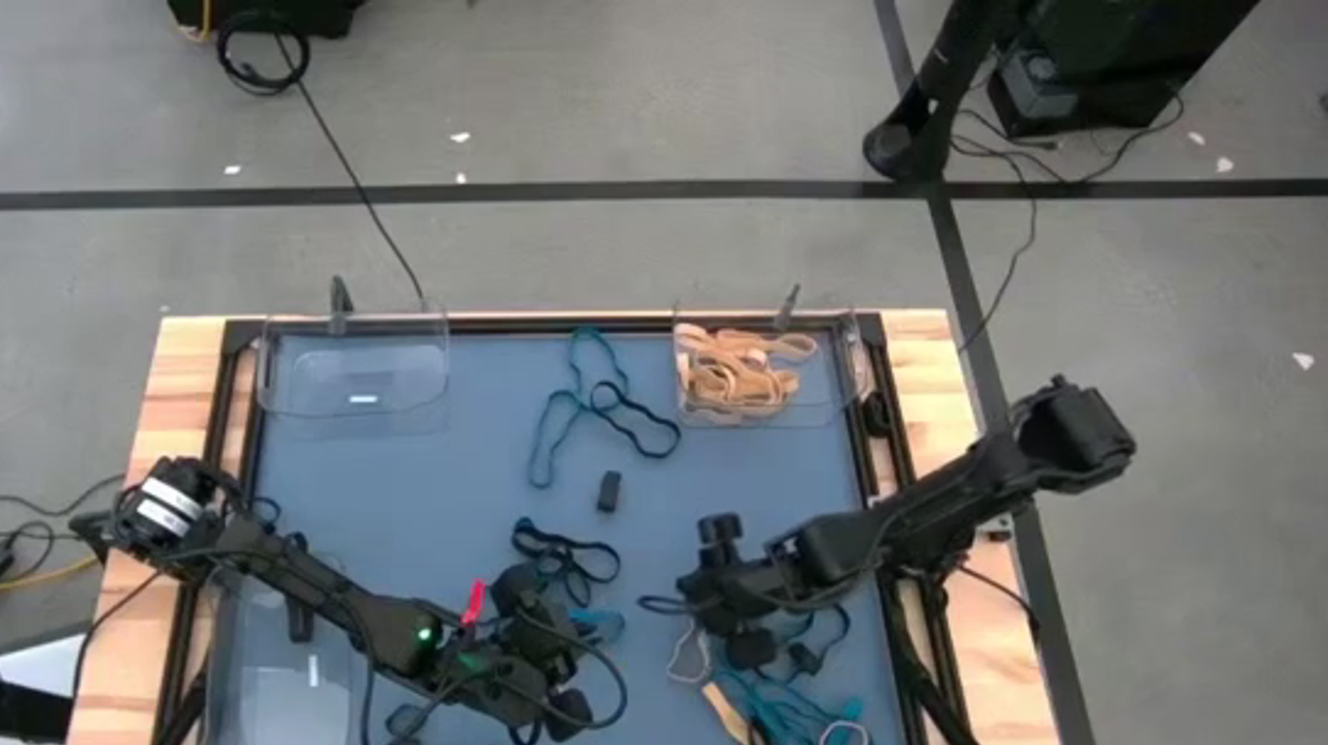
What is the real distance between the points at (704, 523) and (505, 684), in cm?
35.1
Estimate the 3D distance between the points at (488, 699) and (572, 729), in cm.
13.4
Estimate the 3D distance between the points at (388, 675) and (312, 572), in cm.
12.5
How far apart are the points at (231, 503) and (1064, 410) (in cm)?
73.5
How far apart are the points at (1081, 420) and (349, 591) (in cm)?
66.7
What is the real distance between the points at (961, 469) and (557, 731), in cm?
46.5
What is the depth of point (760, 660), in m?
0.919
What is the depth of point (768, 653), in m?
0.926
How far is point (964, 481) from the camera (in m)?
0.700
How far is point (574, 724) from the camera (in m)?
0.784
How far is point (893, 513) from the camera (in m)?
0.745
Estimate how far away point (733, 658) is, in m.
0.920
